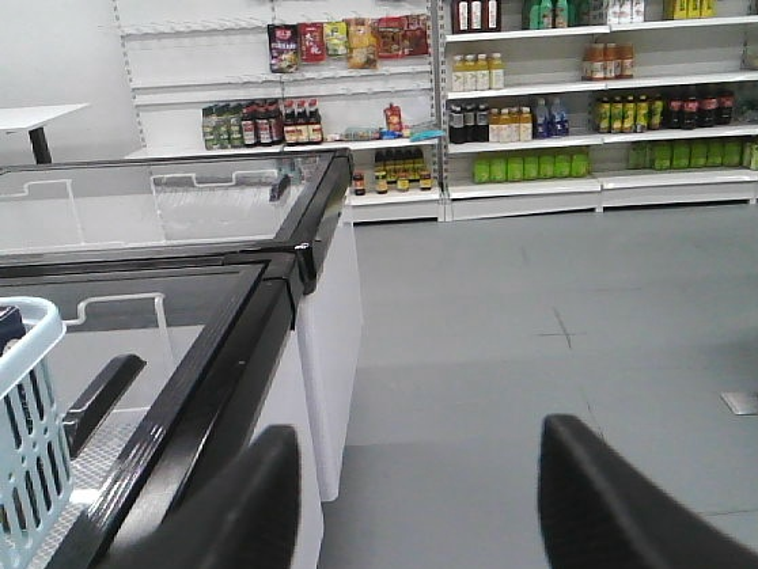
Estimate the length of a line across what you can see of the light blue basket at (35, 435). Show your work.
Actual span: about 16.9 cm
Edge pixels: (35, 299), (35, 550)
Apparent span = 550 - 299 = 251 px
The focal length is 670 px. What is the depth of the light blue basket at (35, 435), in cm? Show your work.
Distance from the camera = focal length * actual span / apparent span = 670 * 16.9 / 251 = 45.1 cm
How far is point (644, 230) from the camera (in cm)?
358.9
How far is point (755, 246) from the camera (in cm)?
327.2
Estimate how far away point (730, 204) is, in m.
3.917
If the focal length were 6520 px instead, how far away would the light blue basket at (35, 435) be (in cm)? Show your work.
Distance from the camera = focal length * actual span / apparent span = 6520 * 16.9 / 251 = 439.0 cm
